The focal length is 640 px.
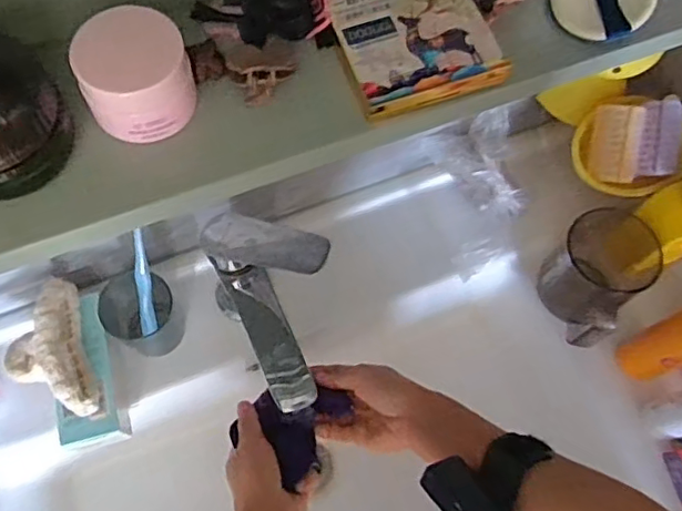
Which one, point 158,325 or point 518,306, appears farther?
point 518,306

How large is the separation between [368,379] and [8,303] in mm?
336

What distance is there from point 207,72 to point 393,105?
9.3 centimetres

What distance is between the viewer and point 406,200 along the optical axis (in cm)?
68.8

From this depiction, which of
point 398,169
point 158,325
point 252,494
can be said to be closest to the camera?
point 252,494

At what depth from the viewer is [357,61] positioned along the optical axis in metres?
0.32

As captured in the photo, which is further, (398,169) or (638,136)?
(398,169)

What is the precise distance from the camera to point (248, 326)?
1.640 ft

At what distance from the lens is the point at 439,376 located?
0.70 metres

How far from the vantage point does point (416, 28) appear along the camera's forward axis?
326 millimetres

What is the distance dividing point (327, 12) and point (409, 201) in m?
0.38

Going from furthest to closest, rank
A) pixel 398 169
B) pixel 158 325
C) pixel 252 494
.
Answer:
pixel 398 169 → pixel 158 325 → pixel 252 494

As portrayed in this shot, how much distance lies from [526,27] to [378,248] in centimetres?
36.8

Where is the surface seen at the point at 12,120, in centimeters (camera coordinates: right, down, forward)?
(-13.7, -5.6, 26.2)

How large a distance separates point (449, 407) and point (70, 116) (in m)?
0.37

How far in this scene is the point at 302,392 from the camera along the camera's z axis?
49.0 centimetres

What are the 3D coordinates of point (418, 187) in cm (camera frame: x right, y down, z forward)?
(8.3, -7.3, 68.3)

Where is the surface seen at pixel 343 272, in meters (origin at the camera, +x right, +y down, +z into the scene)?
(0.002, 0.019, 0.709)

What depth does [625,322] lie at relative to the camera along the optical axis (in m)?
0.68

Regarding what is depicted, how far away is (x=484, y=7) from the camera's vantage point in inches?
13.51

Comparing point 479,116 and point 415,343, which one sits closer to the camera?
point 479,116

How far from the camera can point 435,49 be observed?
0.32 metres

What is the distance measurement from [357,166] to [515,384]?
28.1 centimetres
